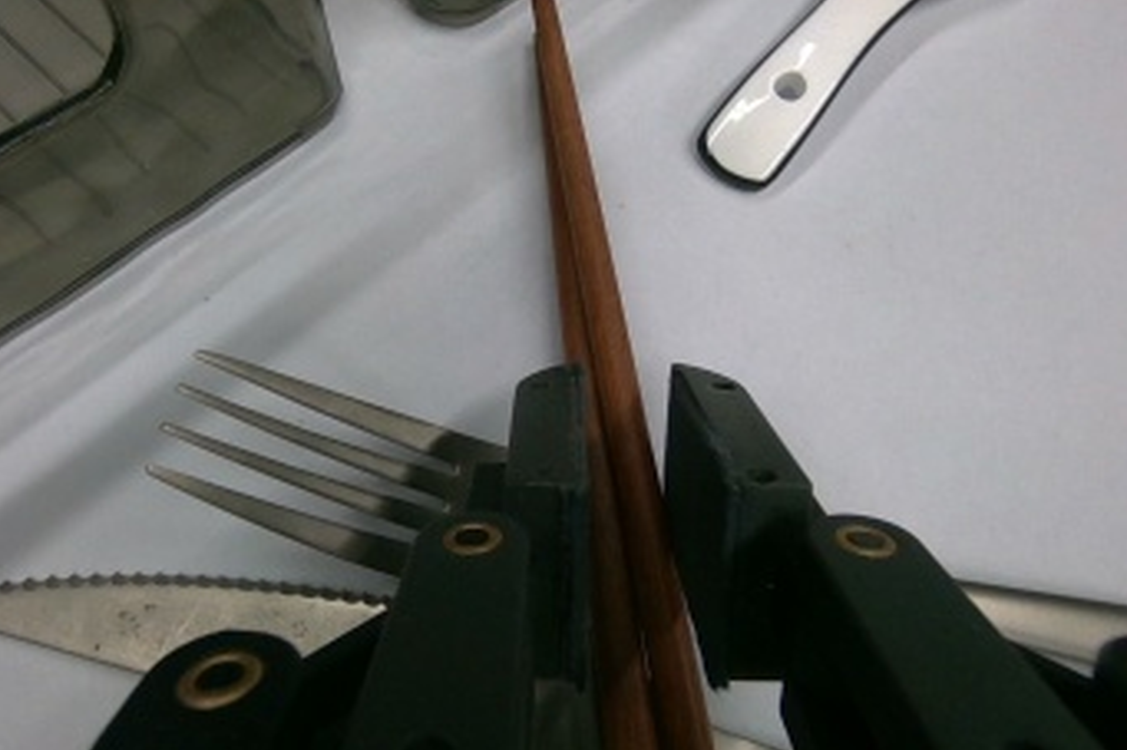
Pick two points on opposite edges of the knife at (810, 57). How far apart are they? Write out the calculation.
True span ≈ 1.4 cm
Edge pixels: (788, 37), (839, 84)
Apparent span = √((839 - 788)² + (84 - 37)²) = 69 px
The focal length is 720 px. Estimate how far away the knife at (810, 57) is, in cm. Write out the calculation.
Distance from the camera = focal length · true span / apparent span = 720 · 1.4 / 69 = 14.6 cm
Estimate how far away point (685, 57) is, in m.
0.155
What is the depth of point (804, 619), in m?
0.068
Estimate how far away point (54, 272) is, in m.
0.115
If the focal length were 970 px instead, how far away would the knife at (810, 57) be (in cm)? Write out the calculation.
Distance from the camera = focal length · true span / apparent span = 970 · 1.4 / 69 = 19.7 cm
